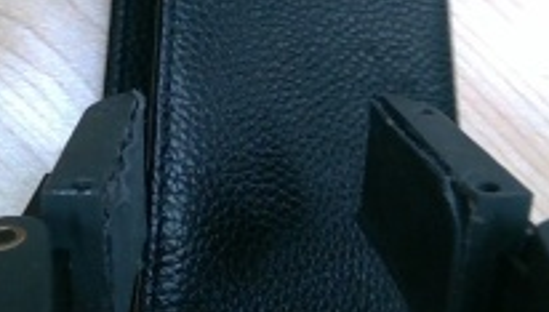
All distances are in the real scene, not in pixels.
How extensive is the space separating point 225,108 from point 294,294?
34mm

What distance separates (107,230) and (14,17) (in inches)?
3.50

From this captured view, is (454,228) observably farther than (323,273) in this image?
No

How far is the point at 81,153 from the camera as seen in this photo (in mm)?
75

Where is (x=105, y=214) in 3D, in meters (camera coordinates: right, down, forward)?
(-0.020, 0.007, 0.069)

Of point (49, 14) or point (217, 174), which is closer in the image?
point (217, 174)

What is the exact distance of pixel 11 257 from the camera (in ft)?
0.202

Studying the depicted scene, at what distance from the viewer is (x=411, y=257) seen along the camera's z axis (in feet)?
0.284

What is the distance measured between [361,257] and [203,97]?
0.133 feet

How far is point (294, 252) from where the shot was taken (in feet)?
0.337

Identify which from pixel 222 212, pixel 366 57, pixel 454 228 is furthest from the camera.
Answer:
pixel 366 57

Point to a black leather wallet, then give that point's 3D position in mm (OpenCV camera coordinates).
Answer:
[297, 49], at (4, -21, 112)

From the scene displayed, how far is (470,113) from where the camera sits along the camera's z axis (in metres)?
0.185

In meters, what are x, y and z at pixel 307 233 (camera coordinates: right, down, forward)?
(0.005, 0.013, 0.104)

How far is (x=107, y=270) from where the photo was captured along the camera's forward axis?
0.071 metres

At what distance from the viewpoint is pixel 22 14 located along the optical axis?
0.135 m

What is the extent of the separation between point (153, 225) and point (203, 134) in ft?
0.058

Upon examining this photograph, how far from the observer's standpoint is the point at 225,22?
104mm
